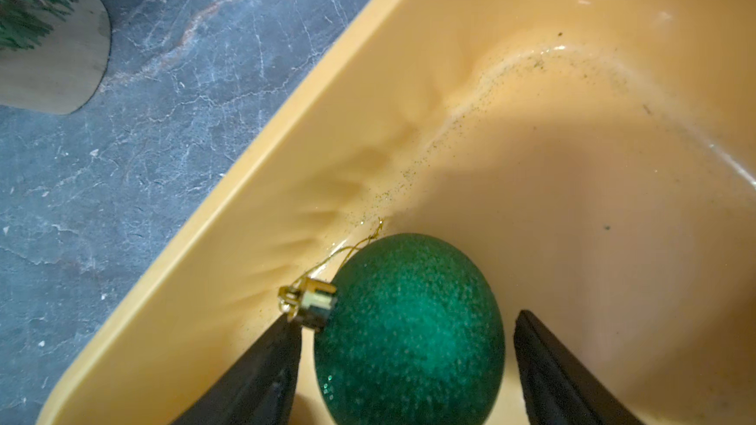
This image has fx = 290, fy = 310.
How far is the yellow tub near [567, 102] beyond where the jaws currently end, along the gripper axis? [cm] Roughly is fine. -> Around 5 centimetres
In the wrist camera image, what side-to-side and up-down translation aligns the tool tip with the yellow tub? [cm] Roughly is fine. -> 6 centimetres to the right / 6 centimetres up
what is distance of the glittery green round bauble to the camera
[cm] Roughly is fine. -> Around 7 centimetres
